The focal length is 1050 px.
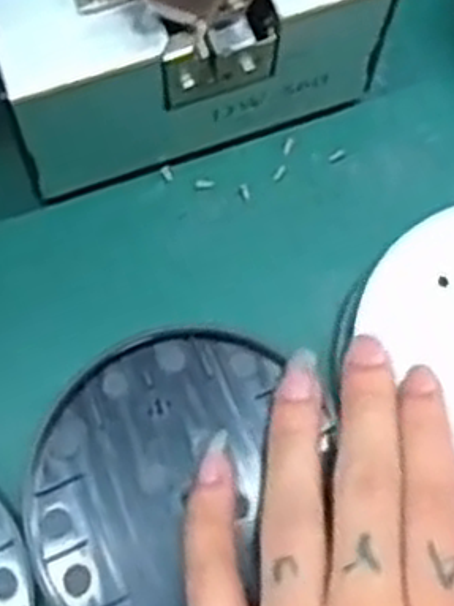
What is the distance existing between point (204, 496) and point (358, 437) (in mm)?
48

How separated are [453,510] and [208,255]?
11.8 centimetres

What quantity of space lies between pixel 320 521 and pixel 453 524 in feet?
0.122

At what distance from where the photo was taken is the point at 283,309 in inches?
14.24

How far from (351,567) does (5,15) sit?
0.603ft

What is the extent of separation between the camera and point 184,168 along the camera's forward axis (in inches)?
14.72

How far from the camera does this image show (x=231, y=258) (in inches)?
14.43

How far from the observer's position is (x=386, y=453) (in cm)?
31.7

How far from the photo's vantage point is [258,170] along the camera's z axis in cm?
37.5

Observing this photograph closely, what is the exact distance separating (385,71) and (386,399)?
0.425ft

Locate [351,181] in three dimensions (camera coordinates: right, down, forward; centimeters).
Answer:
(4.5, -4.4, 37.4)

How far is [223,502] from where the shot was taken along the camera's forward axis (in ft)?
1.060

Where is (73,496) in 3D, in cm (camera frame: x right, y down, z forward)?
(-4.7, 5.8, 34.0)

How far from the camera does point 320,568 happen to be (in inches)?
12.00

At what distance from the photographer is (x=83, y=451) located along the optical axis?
34.5cm

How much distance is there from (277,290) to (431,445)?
0.254ft

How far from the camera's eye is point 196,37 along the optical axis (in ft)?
1.008

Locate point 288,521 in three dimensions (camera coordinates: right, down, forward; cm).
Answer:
(1.8, 6.1, 31.2)
